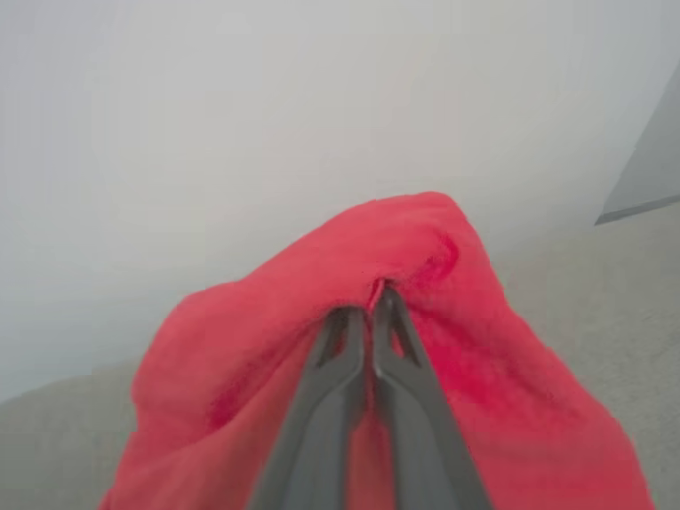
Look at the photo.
Q1. Find the depth of the spot at x=140, y=181. In centimeters, please.
A1. 41.1 cm.

Q2. Which is at less depth: the spot at x=12, y=81 or the spot at x=652, y=464?
A2. The spot at x=652, y=464.

Q3. Please verify whether the lens is less than 10 cm from the spot at x=288, y=67. Yes or no?
A3. No.

Q4. The spot at x=162, y=221 is further than the spot at x=57, y=44 by how much? In centimeters, please.
A4. 14.6 cm.

